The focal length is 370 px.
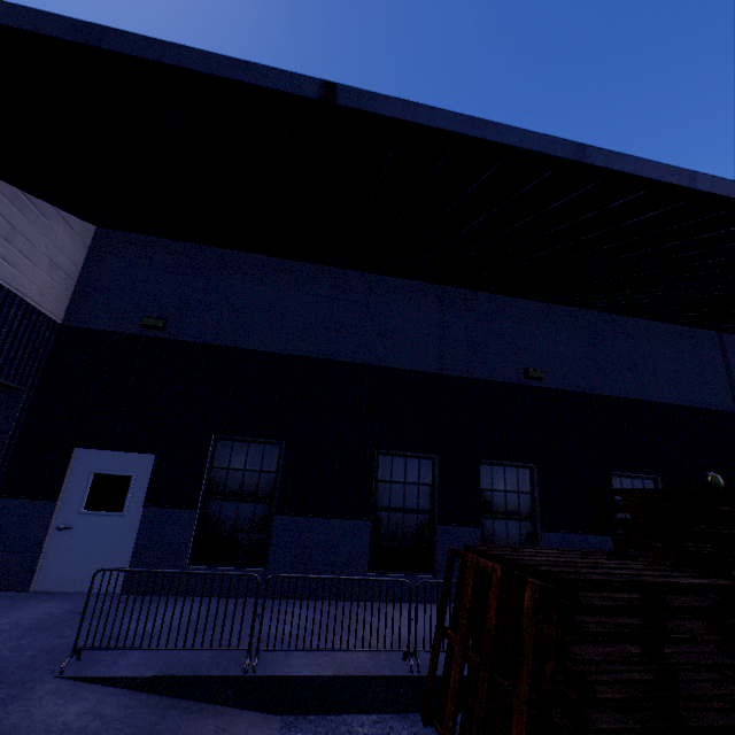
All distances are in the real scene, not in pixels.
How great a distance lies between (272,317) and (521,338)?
654 cm

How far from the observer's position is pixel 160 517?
714 centimetres

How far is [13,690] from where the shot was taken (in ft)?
11.9

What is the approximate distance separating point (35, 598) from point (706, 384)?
16370 mm

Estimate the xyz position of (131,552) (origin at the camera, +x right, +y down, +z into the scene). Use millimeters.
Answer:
(-4470, 3513, 6961)

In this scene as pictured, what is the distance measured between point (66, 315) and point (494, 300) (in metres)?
10.3

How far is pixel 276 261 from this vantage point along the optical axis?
9234 mm

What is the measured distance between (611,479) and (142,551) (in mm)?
10533

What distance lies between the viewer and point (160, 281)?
28.0ft

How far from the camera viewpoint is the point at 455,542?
802cm

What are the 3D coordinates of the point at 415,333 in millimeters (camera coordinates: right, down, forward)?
(1214, -863, 9359)

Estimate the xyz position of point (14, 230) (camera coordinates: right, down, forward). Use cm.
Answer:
(-613, -238, 638)

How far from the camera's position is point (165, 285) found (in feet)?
28.0

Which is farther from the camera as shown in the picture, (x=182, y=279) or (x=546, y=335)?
(x=546, y=335)

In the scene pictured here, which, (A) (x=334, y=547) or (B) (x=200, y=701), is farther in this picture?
(A) (x=334, y=547)

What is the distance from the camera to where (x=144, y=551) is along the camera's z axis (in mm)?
6930

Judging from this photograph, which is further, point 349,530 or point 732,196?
point 349,530

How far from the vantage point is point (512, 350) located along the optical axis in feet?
32.0

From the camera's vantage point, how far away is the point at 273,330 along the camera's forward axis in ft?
28.5

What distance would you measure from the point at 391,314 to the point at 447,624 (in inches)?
261

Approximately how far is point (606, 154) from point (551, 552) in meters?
4.53

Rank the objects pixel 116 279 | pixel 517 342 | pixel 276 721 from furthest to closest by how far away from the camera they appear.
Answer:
pixel 517 342 → pixel 116 279 → pixel 276 721

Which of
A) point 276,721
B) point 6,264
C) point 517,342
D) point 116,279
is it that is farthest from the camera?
point 517,342
